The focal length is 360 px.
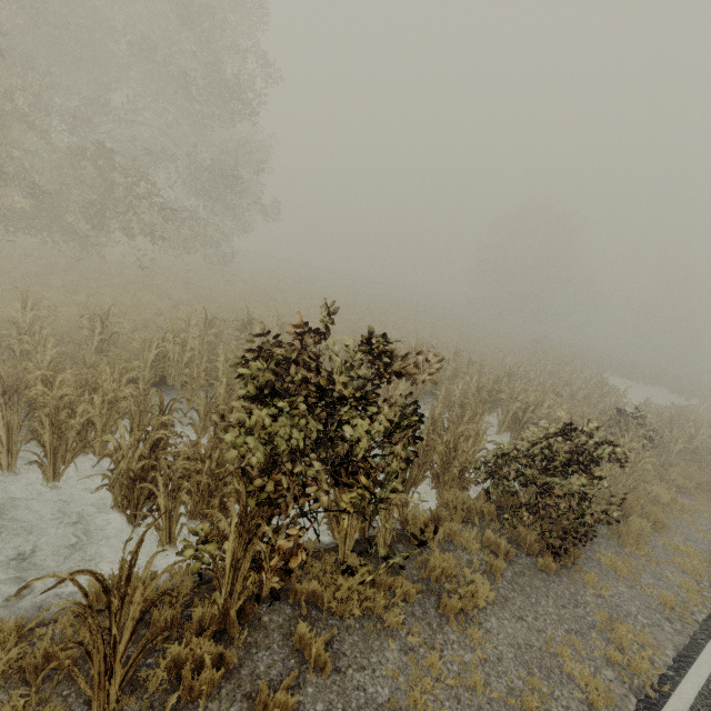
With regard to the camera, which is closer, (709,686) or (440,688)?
(440,688)

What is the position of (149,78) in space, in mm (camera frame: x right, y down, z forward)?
(-9058, -12183, 15625)

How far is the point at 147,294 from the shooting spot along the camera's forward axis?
608 inches

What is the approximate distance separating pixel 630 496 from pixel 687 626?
3.16 metres

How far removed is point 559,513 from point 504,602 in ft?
6.43

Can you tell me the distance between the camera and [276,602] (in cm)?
456

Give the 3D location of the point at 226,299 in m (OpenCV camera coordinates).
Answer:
(-7.12, -3.08, 19.55)

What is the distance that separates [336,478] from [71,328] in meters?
9.33

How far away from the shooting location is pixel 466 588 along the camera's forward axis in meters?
5.04

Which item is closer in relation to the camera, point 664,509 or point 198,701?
point 198,701

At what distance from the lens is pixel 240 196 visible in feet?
66.2

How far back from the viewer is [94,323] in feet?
28.3

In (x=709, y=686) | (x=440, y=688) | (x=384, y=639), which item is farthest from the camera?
(x=709, y=686)

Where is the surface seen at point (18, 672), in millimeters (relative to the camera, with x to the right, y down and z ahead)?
(-3140, 2954, 3311)

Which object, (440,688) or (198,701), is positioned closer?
(198,701)

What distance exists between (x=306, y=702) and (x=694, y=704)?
5.06m

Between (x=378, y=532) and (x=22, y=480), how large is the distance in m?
5.73

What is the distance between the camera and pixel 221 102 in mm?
15742

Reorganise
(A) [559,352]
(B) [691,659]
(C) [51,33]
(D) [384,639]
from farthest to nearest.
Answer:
(A) [559,352]
(C) [51,33]
(B) [691,659]
(D) [384,639]

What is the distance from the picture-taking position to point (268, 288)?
26.5m

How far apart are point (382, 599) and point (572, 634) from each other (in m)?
3.01
